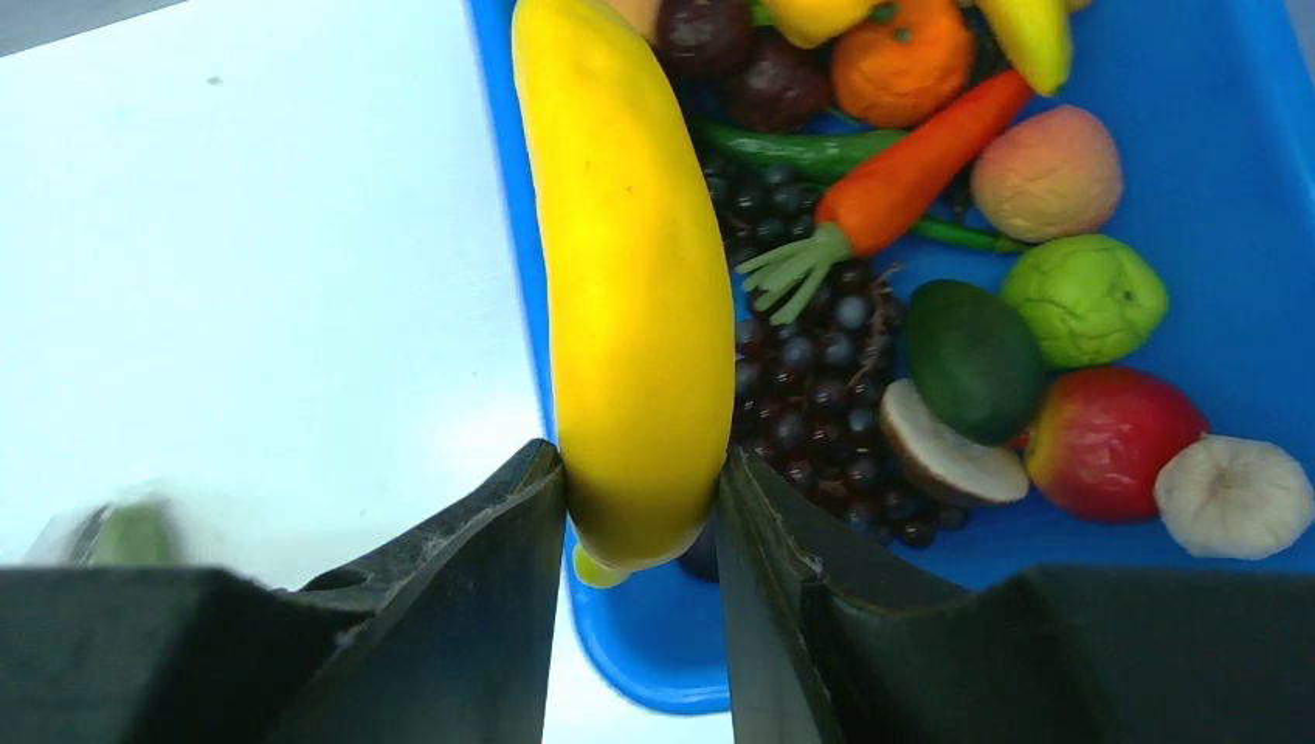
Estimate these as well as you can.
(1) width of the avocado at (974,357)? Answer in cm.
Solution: 7 cm
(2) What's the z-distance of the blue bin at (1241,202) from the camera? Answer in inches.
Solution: 10 in
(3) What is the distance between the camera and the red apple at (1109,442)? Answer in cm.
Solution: 29 cm
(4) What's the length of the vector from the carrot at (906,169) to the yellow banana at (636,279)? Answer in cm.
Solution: 25 cm
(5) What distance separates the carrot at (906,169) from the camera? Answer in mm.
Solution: 324 mm
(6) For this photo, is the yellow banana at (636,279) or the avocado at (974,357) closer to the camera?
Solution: the yellow banana
